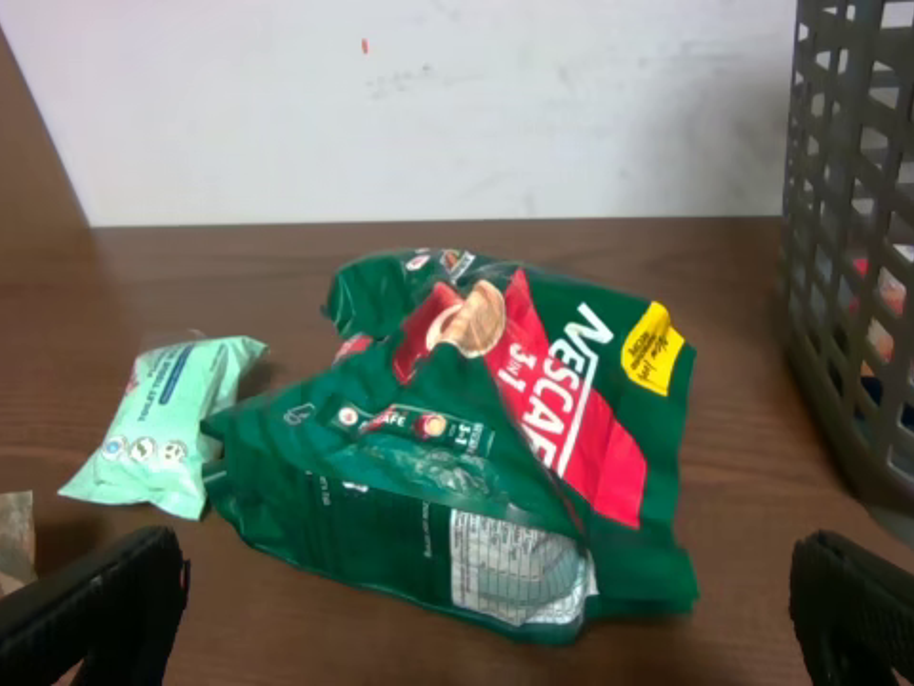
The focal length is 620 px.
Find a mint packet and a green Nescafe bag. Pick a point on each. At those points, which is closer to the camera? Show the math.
Mint packet: pixel (151, 456), depth ~ 32.6 cm
Green Nescafe bag: pixel (452, 475), depth ~ 23.3 cm
Comparison: 23.3 < 32.6
Closer: green Nescafe bag
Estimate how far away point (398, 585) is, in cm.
26.5
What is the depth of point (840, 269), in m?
0.29
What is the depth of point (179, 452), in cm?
32.7
